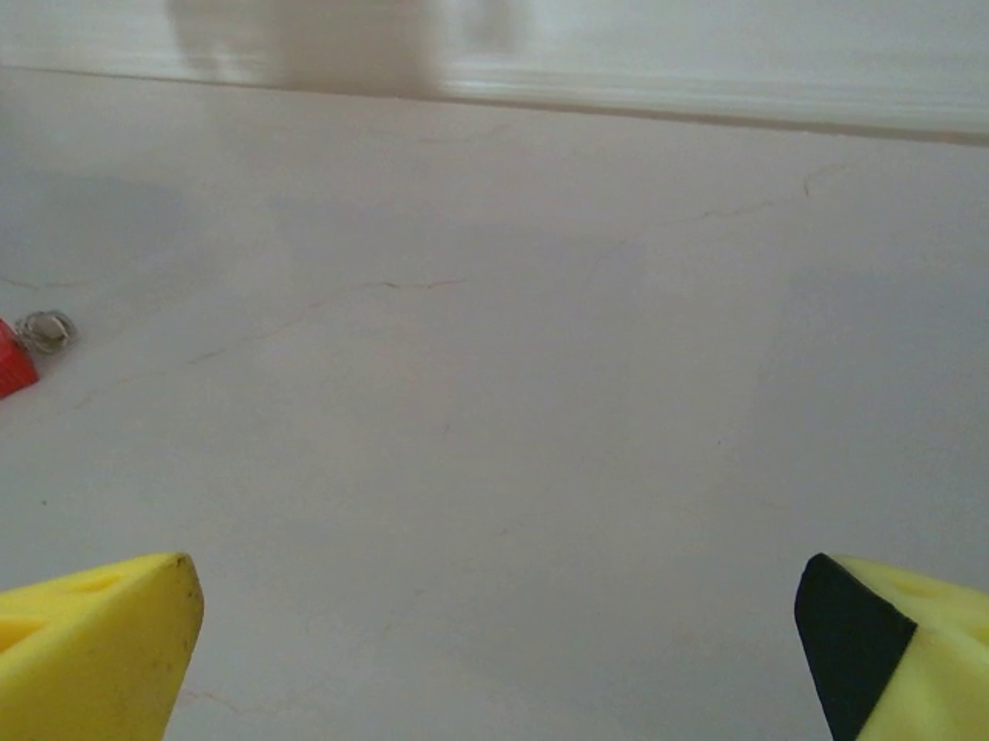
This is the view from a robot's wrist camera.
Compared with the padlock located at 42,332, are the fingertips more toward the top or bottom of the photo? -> The fingertips are nearer the bottom of the photo than the padlock located at 42,332.
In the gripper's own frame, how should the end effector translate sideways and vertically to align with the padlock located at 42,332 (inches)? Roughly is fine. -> The sideways and vertical offset from the gripper's axis to the padlock located at 42,332 is 9 inches left and 2 inches down.
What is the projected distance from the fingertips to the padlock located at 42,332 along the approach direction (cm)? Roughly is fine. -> The remaining forward travel before the fingers are even with the padlock located at 42,332 is 21 centimetres.
